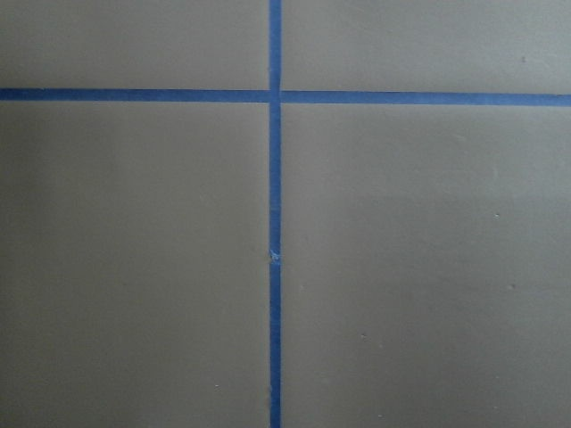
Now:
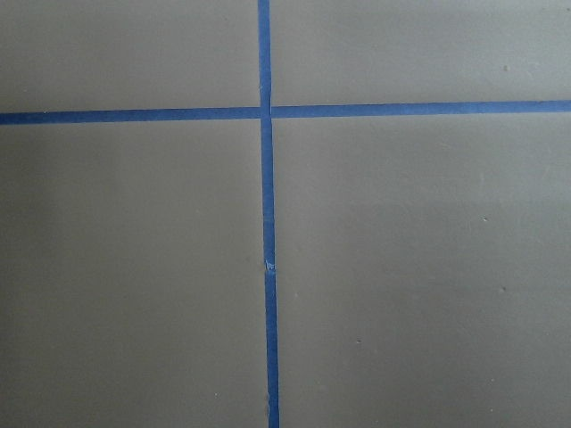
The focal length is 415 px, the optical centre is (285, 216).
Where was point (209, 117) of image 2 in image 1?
[215, 99]
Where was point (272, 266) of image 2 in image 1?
[277, 256]
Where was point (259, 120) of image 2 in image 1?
[267, 105]
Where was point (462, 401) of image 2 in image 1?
[466, 398]
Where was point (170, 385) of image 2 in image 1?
[169, 376]
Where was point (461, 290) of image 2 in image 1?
[469, 285]
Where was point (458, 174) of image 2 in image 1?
[471, 167]
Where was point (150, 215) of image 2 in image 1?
[151, 200]
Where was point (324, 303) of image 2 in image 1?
[329, 296]
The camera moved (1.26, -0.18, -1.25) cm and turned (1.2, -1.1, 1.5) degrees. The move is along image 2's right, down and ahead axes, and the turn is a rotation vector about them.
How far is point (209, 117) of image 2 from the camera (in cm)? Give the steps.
Same point in image 1: (215, 99)
Lens distortion: small
With the camera's turn undone = (215, 99) rotated by (-1.2, 1.1, -1.5) degrees = (221, 110)
Disparity in x = 221 - 209 = 12 px
Pixels from centre = 221 - 285 = -64 px
Depth = (focal length * move right - pixels from centre * move ahead) / disparity = (415 * 1.26 - (-64) * (-1.25)) / 12 = (522.9 - 80) / 12 = 442.9 / 12 = 36.9 cm
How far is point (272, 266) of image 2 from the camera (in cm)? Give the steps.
Same point in image 1: (277, 256)
Lens distortion: small
With the camera's turn undone = (277, 256) rotated by (-1.2, 1.1, -1.5) degrees = (286, 265)
Disparity in x = 286 - 272 = 14 px
Pixels from centre = 286 - 285 = 1 px
Depth = (focal length * move right - pixels from centre * move ahead) / disparity = (415 * 1.26 - 1 * (-1.25)) / 14 = (522.9 - (-1.25)) / 14 = 524.15 / 14 = 37.4 cm
